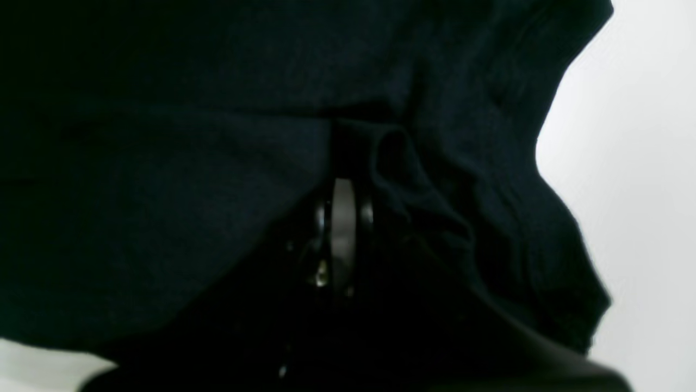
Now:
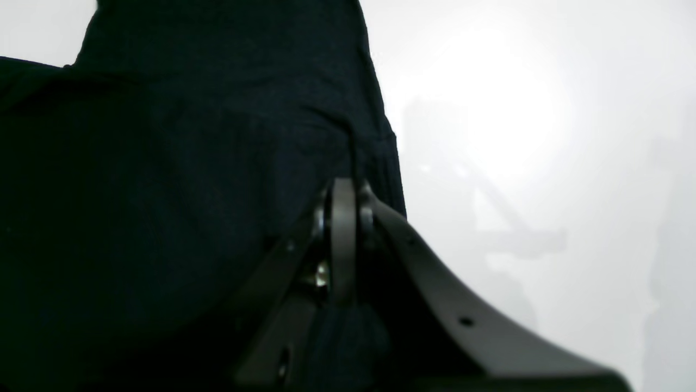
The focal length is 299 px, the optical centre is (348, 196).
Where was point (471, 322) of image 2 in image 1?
on the gripper
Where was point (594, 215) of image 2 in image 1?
out of view
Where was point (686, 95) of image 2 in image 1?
out of view
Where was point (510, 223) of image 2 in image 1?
out of view
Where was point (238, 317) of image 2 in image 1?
on the gripper
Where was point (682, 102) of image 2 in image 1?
out of view
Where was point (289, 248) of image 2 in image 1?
on the gripper
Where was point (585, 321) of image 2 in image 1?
out of view
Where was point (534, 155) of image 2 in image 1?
out of view
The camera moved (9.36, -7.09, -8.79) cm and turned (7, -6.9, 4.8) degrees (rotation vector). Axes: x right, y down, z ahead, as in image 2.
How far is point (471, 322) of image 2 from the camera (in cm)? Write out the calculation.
Match in image 1: it moves with the camera, so can't triangulate
Depth ≈ 5.6 cm
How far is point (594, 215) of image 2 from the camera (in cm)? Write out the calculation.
Match in image 1: out of view, so can't triangulate
Depth ≈ 19.3 cm
